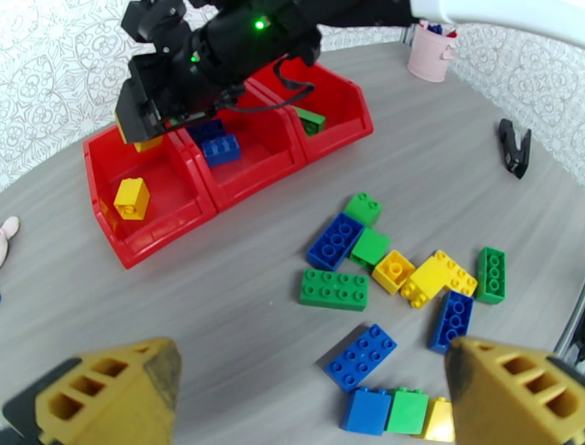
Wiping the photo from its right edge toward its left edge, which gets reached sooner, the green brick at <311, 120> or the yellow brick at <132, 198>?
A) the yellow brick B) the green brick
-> B) the green brick
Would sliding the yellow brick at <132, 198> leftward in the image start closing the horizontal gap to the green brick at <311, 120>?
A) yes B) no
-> B) no
